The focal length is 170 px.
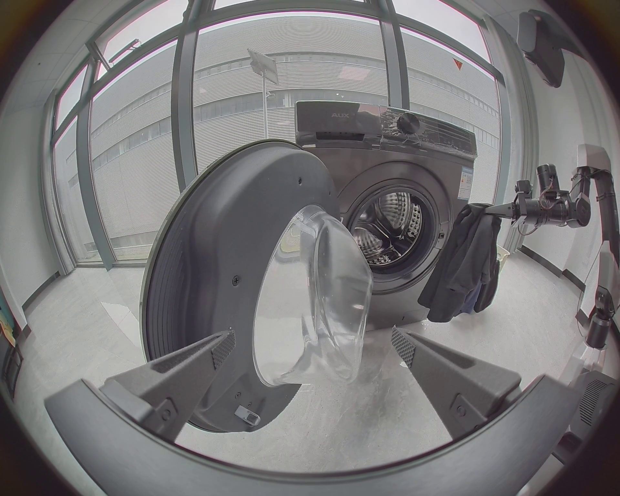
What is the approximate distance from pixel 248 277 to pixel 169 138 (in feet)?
4.61

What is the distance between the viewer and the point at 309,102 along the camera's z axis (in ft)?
1.08

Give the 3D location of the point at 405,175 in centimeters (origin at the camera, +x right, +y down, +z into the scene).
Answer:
(27.2, -20.5, 41.5)

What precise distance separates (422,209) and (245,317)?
0.58 meters

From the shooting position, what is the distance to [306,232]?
0.21 metres

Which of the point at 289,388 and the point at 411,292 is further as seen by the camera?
the point at 411,292

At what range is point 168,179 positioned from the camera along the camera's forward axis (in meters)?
0.99

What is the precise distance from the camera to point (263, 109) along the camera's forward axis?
2.939ft

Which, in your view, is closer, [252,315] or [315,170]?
[252,315]

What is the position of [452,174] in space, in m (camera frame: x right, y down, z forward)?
(0.447, -0.229, 0.399)

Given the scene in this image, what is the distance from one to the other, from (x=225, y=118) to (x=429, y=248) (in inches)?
55.05

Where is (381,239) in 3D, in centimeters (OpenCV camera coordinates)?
(37.1, -4.5, 82.3)

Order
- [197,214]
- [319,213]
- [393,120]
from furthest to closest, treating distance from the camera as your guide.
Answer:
[393,120]
[319,213]
[197,214]

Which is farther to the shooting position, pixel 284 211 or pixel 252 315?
pixel 284 211

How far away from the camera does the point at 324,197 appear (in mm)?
278

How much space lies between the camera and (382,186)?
43.0 centimetres

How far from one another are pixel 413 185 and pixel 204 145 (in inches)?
51.76

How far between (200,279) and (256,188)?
0.07 metres

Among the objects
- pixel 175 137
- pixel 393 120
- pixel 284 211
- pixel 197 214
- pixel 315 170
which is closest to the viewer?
pixel 197 214

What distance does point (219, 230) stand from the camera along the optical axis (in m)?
0.09

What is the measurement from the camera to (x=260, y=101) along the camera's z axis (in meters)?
0.87

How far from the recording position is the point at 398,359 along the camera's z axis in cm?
55.6

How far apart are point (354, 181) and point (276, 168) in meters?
0.34
